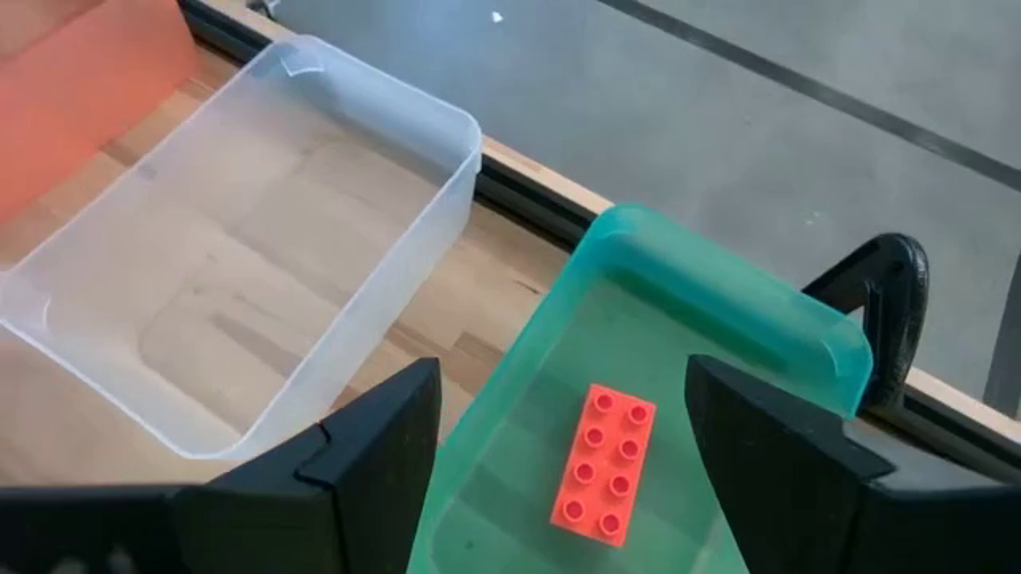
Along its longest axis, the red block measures 6.4 centimetres.
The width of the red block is 3.2 centimetres.
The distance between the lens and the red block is 22.9 centimetres.
